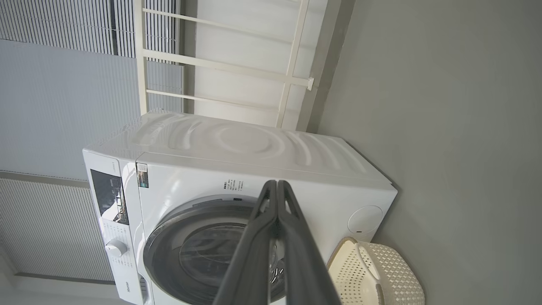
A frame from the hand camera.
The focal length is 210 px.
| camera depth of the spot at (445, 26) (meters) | 0.472 |
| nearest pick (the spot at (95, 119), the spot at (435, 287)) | spot at (435, 287) |
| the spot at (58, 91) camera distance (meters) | 1.174 |
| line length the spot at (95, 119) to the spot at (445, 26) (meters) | 1.695 |
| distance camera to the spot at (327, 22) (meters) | 1.099 |
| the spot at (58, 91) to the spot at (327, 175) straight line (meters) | 1.593 |
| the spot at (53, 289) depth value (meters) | 1.822 |
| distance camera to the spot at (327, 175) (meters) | 0.548 |
